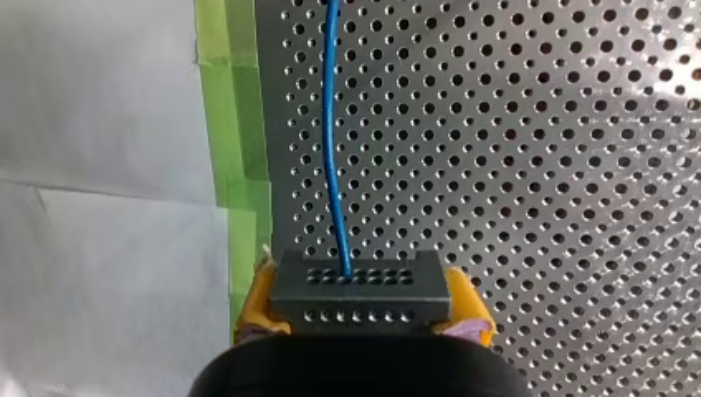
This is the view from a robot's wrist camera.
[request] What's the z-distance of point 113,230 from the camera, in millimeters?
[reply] The depth is 475mm.
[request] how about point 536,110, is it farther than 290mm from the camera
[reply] Yes
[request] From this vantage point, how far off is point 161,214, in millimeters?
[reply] Maybe 456mm.
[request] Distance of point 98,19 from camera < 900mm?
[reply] Yes
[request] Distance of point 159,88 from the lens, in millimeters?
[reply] That's 421mm.
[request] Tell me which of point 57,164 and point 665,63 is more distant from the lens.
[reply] Point 57,164 is more distant.
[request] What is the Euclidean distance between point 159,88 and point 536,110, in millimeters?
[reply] Roughly 304mm in a straight line.
